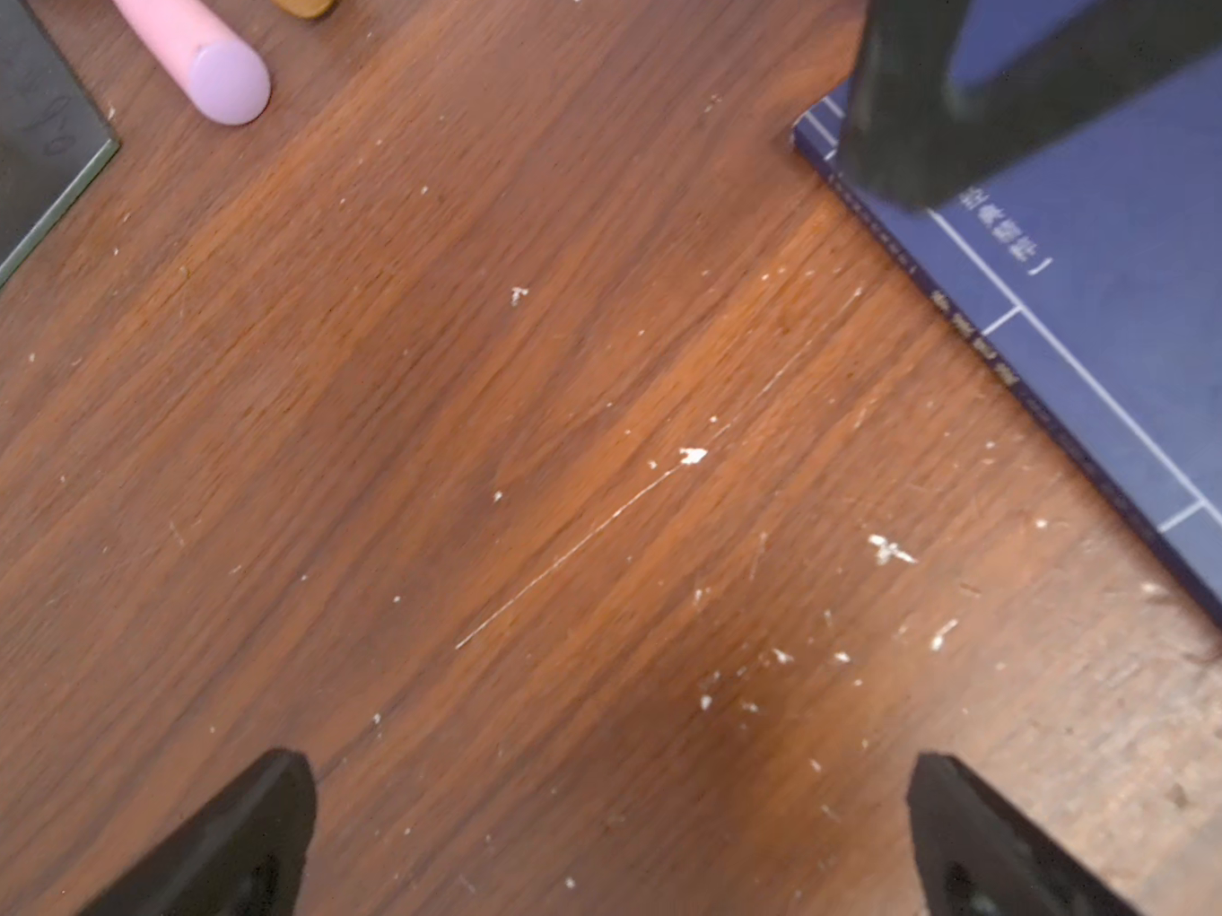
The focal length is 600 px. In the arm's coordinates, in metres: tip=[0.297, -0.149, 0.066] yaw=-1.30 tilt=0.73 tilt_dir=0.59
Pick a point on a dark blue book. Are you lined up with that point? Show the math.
Dark blue book: at (1206, 282)
Spot straight below the gripper: (672, 688)
Gap right in the picture ≈ 0.118 m
Gap up in the picture ≈ 0.082 m
Picture right, in the arm's axes = (cos(yaw), sin(yaw)) = (cos(-1.30), sin(-1.30)) = (0.267, -0.964)
Picture up, in the arm's axes = (-sin(yaw), cos(yaw)) = (0.964, 0.267)
Move = gap right × picture right + gap up × picture up = 0.118 × (0.267, -0.964) + 0.082 × (0.964, 0.267) = (0.111, -0.092) m
Target = tip + move = (0.297, -0.149) + (0.111, -0.092) = (0.408, -0.241) m
Length of the move = √(0.111² + (-0.092)²) = 0.144 m
Lined up (within 0.02 m)? 0.144 ≥ 0.02, so no
